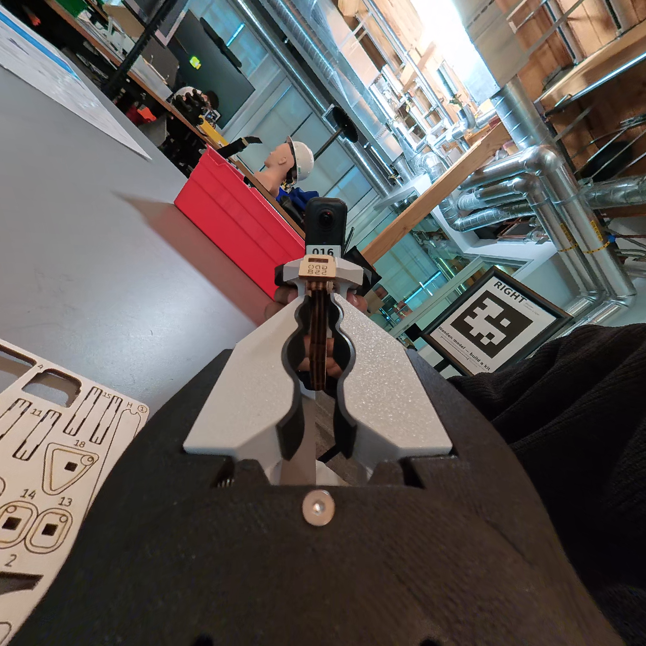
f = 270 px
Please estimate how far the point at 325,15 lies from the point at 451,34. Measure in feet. about 8.6 feet
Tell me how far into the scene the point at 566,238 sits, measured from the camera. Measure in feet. about 7.9 feet
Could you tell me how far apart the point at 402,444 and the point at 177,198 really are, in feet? about 1.6 feet
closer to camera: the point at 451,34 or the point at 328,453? the point at 328,453
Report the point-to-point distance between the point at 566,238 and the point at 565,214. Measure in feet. about 1.0 feet
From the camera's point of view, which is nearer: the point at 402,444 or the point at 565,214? the point at 402,444
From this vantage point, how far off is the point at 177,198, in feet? about 1.4 feet
